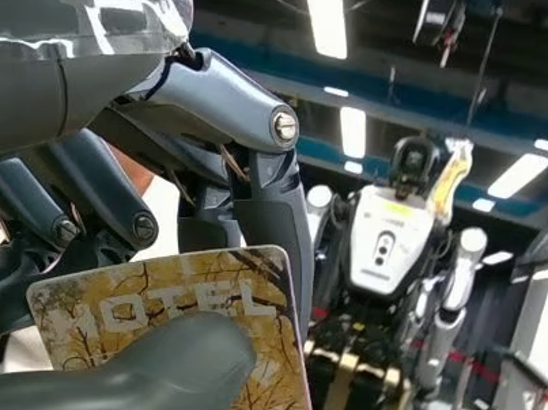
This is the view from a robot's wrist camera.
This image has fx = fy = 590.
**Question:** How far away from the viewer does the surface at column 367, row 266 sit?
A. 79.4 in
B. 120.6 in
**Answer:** A

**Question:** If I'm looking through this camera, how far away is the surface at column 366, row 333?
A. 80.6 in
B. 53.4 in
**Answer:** A

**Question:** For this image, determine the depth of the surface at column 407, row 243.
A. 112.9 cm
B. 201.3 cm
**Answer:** B

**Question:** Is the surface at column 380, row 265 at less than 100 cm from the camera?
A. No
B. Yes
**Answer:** A

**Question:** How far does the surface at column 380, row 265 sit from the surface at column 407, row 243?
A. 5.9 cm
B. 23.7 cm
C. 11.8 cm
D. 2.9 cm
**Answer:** C

